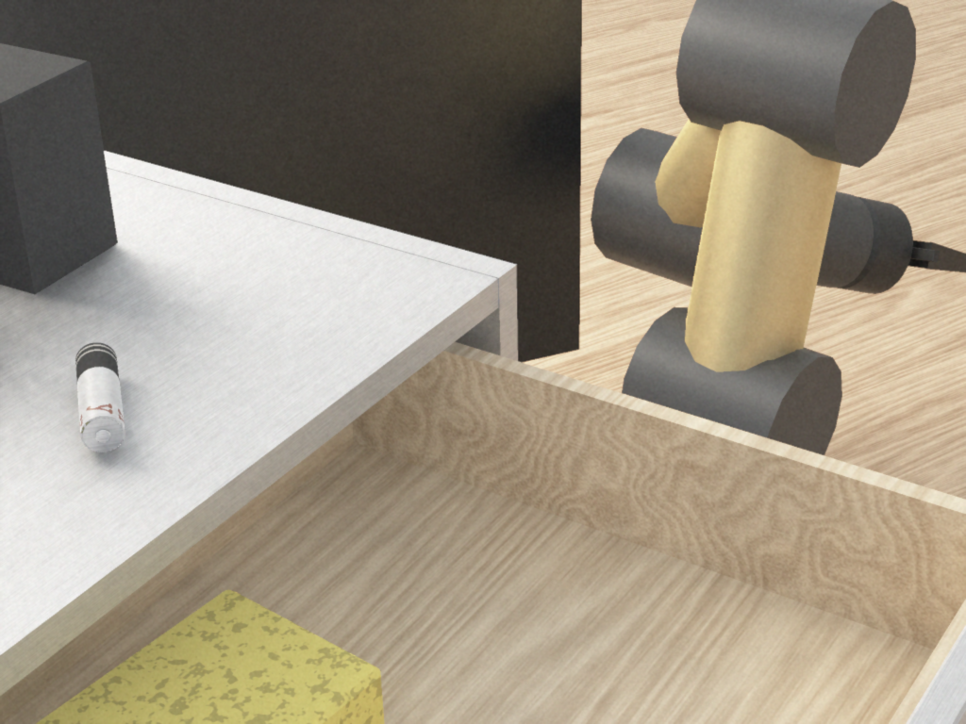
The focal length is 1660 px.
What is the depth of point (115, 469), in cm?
54.0
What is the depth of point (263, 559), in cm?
64.4
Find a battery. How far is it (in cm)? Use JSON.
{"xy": [99, 398], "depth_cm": 55.1}
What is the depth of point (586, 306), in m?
1.606
